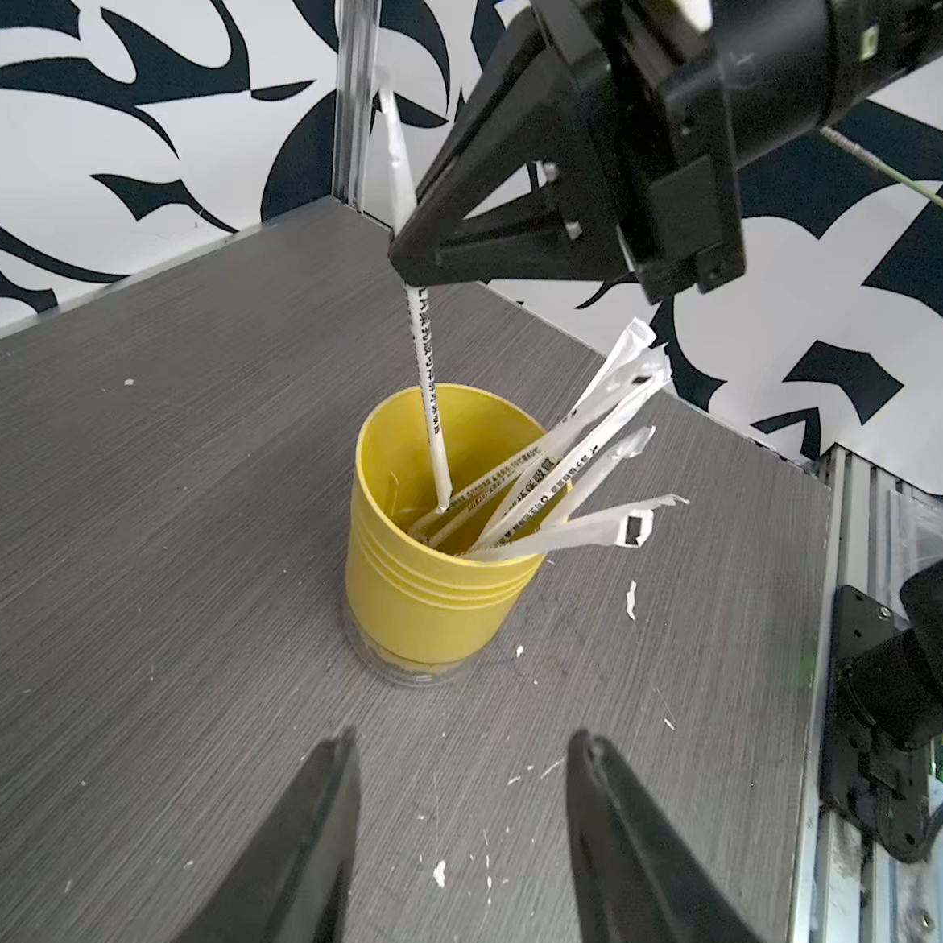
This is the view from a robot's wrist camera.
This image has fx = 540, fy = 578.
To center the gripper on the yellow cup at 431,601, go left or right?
left
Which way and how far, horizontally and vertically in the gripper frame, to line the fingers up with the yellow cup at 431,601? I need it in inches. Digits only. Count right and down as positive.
-0.4, 3.6
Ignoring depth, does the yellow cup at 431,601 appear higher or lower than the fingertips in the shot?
higher
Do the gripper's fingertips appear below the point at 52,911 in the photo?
no
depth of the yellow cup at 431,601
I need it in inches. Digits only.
10.6
